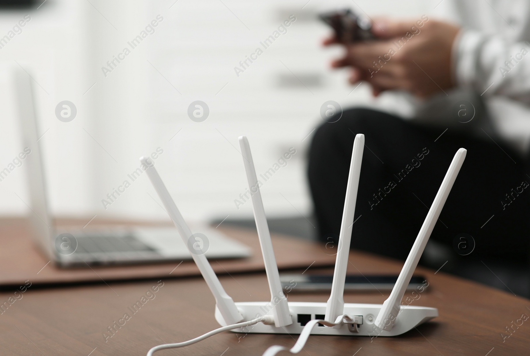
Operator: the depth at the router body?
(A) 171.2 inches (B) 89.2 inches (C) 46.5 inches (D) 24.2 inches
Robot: (D) 24.2 inches
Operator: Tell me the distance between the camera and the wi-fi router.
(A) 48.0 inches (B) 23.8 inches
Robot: (B) 23.8 inches
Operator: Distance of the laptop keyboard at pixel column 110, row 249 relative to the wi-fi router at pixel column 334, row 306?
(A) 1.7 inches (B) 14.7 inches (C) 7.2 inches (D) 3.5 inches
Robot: (B) 14.7 inches
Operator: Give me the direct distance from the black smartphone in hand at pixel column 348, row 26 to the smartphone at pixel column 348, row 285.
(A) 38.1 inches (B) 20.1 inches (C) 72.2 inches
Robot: (B) 20.1 inches
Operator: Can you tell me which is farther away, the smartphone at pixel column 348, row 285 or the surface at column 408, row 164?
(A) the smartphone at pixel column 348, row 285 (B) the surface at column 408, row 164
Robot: (B) the surface at column 408, row 164
